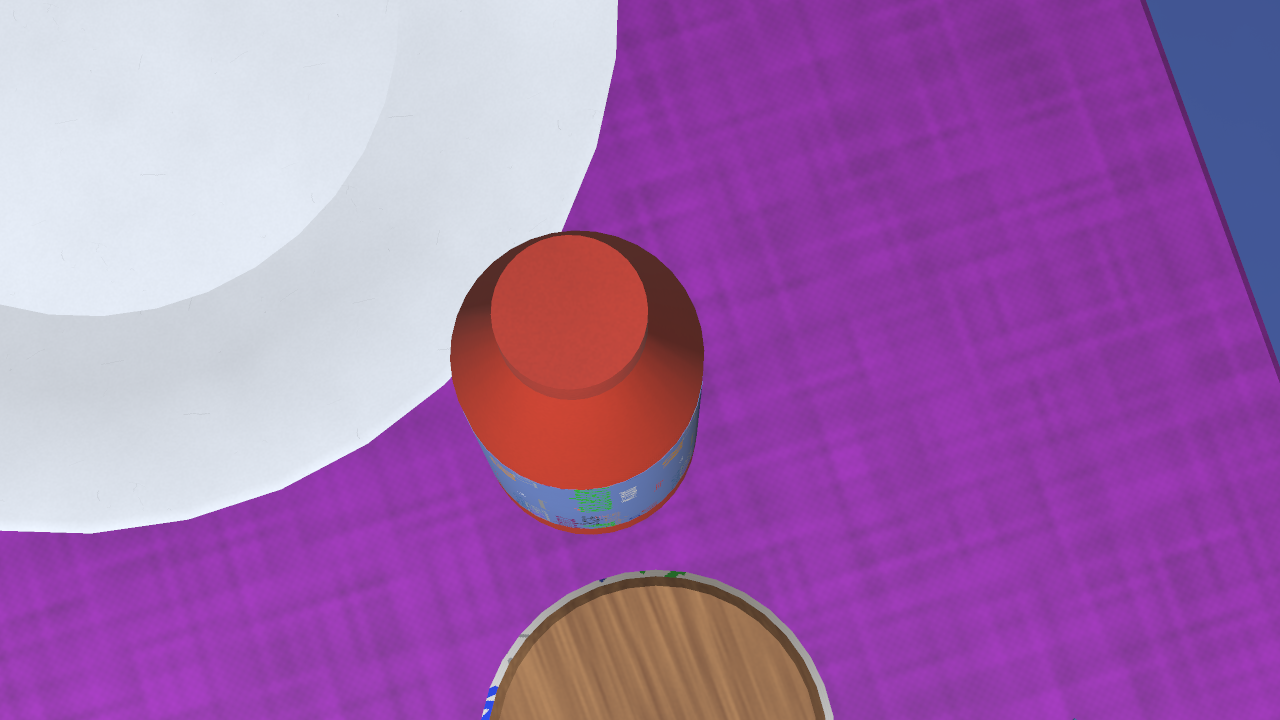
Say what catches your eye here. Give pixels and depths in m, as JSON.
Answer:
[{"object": "bottle", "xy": [581, 379], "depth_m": 0.491}]

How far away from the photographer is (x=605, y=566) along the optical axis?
64.3cm

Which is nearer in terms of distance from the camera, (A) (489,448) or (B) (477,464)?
(A) (489,448)

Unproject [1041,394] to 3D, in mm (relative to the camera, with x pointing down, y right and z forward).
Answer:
(9, 101, 649)

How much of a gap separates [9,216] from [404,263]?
0.336 ft

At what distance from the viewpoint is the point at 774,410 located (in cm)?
64.9

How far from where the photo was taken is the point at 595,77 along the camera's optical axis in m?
0.641

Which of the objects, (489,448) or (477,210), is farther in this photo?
(477,210)

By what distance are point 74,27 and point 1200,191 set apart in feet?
0.953

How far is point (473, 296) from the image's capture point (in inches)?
21.15

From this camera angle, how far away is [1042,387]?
0.649m

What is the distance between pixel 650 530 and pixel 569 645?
0.481 feet

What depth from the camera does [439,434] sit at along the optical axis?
2.128 ft

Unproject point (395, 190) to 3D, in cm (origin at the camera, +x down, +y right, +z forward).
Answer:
(-4.3, -6.2, 65.1)

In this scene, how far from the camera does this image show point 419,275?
0.641 m

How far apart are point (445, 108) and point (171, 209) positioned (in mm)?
74

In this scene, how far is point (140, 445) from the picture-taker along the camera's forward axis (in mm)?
632
